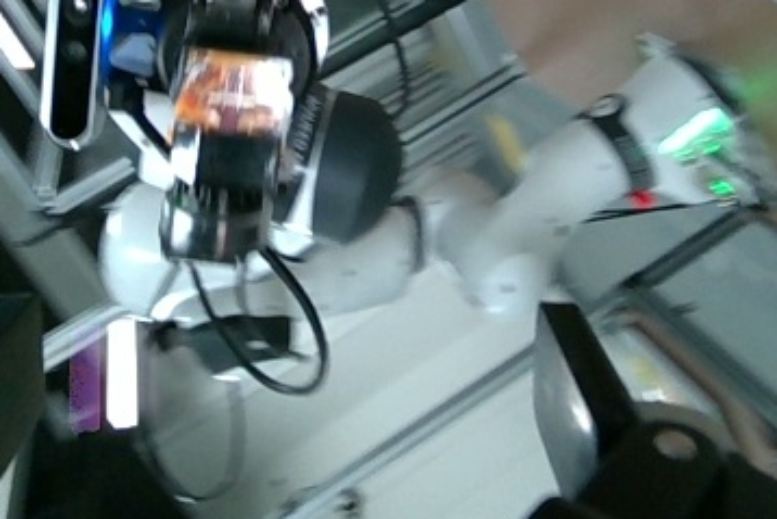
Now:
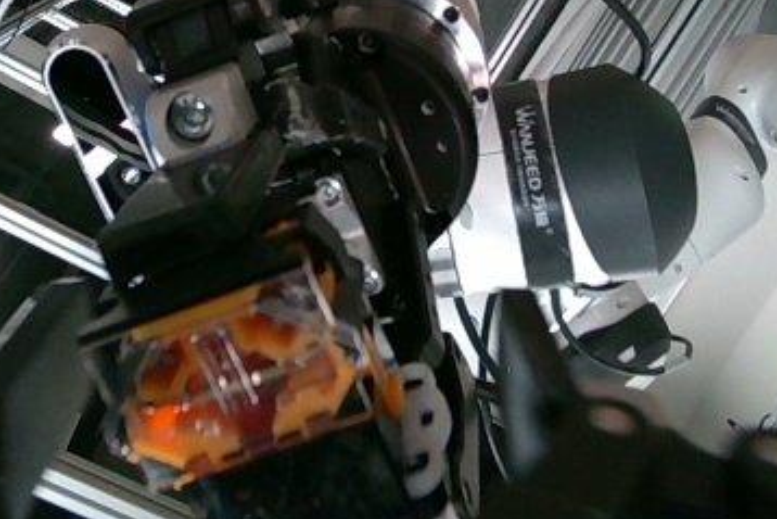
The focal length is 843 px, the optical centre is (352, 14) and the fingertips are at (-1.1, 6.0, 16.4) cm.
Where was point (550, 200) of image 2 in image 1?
[303, 163]
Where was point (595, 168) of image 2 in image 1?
[343, 159]
